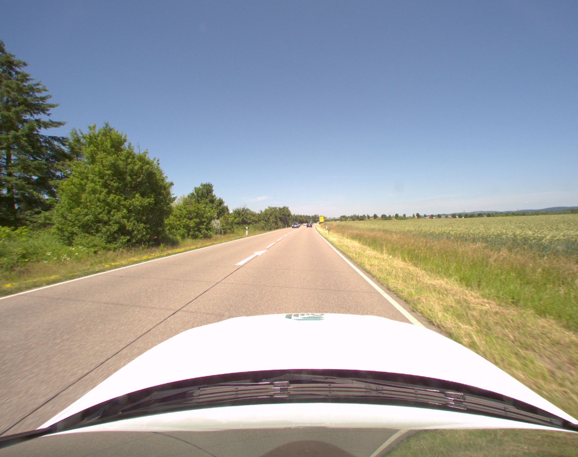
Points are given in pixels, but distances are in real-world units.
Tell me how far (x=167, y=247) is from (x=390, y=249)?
13.4m

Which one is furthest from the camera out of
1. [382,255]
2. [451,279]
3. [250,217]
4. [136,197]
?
[250,217]

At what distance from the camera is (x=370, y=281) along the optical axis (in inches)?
241

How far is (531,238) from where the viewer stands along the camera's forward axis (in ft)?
25.4

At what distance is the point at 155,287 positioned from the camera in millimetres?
6079

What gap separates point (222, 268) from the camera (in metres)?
8.42

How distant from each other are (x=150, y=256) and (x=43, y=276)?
4.33 meters

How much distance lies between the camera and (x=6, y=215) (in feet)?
53.1

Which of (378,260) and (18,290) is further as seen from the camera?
(378,260)

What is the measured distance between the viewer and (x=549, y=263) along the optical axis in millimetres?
4899

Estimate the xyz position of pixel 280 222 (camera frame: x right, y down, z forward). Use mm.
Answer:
(-2614, -2085, 78336)

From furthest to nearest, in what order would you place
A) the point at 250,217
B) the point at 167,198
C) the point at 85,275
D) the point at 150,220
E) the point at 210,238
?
the point at 250,217
the point at 210,238
the point at 167,198
the point at 150,220
the point at 85,275

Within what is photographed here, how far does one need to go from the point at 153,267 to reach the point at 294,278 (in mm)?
5428

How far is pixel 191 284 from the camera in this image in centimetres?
630

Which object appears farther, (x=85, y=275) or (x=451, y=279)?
(x=85, y=275)

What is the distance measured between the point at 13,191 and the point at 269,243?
742 inches

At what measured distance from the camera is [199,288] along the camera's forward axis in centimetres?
581

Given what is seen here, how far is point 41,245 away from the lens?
11.8m

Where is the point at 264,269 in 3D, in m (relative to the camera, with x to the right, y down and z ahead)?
(-0.79, 1.32, 8.03)

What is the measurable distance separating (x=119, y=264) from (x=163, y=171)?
32.9 ft

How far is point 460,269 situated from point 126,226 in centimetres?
1570

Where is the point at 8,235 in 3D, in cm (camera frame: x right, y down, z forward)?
(-1091, 25, 1010)

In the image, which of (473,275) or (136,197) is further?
(136,197)
